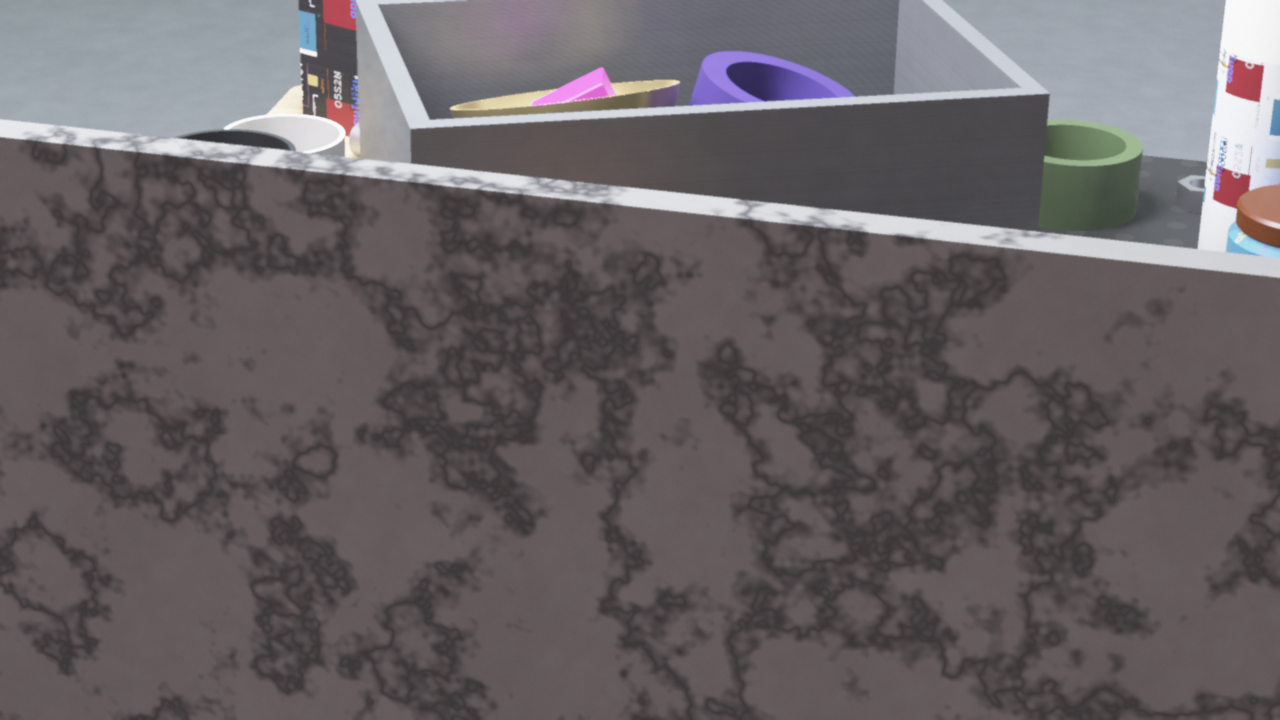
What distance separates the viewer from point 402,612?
111.3 cm

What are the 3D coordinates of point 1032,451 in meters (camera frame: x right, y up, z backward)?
(0.154, -0.036, -1.005)

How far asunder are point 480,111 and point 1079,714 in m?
0.66

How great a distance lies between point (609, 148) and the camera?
4.798ft

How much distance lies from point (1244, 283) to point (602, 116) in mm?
569

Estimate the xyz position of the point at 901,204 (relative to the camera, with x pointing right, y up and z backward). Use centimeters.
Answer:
(15.5, 9.2, -151.8)

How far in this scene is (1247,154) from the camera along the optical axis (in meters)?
1.67

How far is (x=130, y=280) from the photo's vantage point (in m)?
1.08

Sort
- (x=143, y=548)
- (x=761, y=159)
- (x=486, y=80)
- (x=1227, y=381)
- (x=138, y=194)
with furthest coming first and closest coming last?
(x=486, y=80), (x=761, y=159), (x=143, y=548), (x=138, y=194), (x=1227, y=381)

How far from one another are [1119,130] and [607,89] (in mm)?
431

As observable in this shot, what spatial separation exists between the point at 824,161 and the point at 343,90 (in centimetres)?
54.1

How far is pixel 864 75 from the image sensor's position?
1.75 m

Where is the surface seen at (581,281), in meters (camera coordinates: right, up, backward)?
(-0.024, 0.032, -1.027)

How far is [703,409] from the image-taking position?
103.5 cm

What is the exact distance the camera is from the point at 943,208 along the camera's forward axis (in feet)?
5.00

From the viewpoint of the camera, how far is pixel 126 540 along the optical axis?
1135mm

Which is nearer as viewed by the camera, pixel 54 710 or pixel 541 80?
pixel 54 710

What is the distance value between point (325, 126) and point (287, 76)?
2.72m

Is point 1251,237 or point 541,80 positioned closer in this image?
point 1251,237

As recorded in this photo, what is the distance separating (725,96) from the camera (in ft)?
5.20

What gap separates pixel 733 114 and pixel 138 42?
3.17 metres

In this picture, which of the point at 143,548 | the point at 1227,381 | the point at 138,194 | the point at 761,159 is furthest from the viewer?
the point at 761,159
